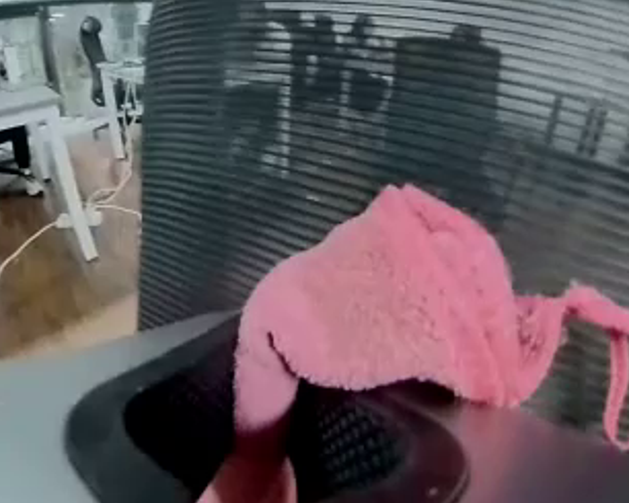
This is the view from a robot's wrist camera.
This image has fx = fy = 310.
pink cloth (x, y) = (408,296)
